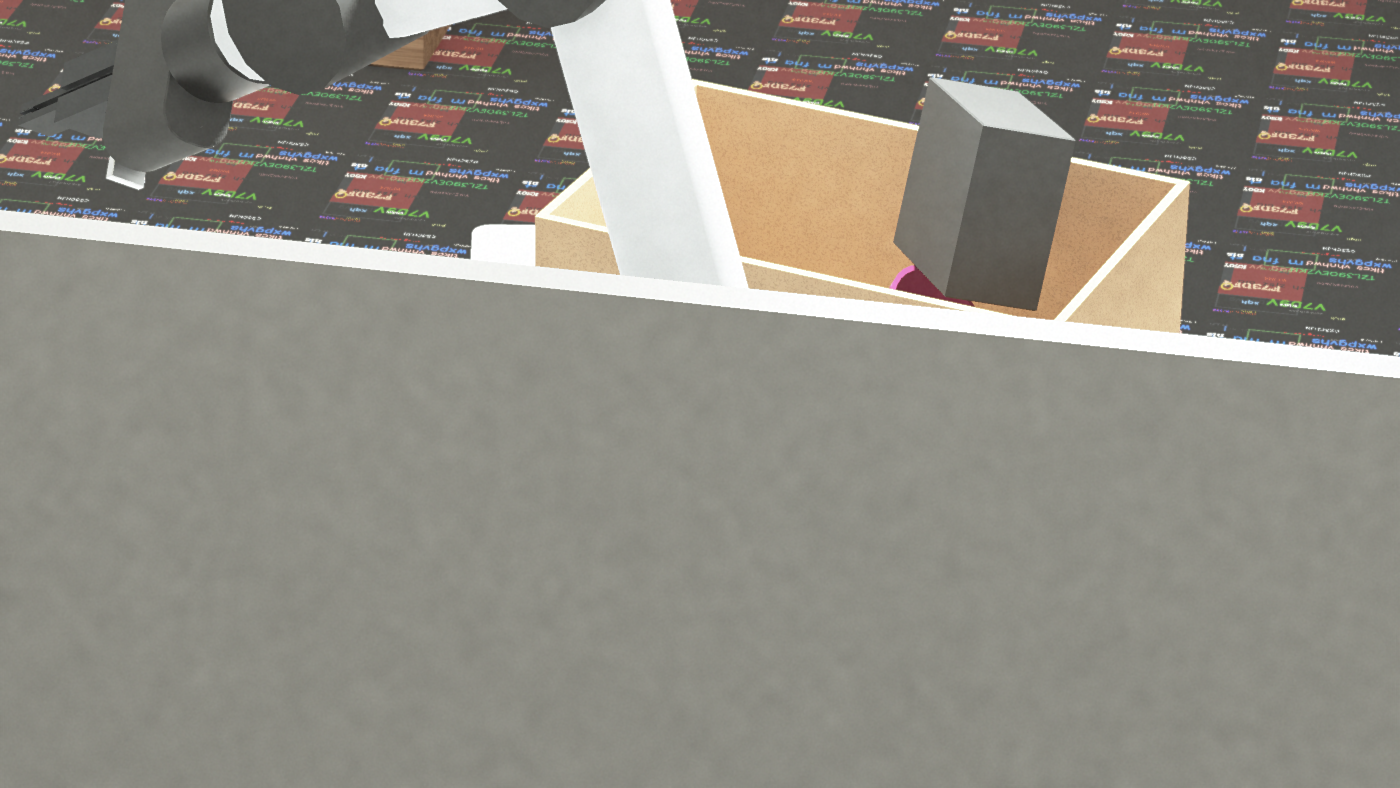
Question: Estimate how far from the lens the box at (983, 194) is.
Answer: The distance between the lens and the box at (983, 194) is 2.70 m.

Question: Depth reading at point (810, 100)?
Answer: The depth of point (810, 100) is 4.98 m.

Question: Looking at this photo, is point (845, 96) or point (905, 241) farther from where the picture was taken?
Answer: When point (845, 96) and point (905, 241) are compared by camera distance, the farther is point (845, 96).

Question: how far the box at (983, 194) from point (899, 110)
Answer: The 3D distance between the box at (983, 194) and point (899, 110) comes to 2.26 m.

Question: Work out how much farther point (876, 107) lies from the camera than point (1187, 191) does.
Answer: Point (876, 107) sits deeper in the scene than point (1187, 191), by 2.16 m.

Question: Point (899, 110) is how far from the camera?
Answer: The scene depth at point (899, 110) is 4.96 m.

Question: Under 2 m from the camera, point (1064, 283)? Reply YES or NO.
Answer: NO

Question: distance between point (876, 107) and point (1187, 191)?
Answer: A string stretched from point (876, 107) to point (1187, 191) would measure 2.17 m.

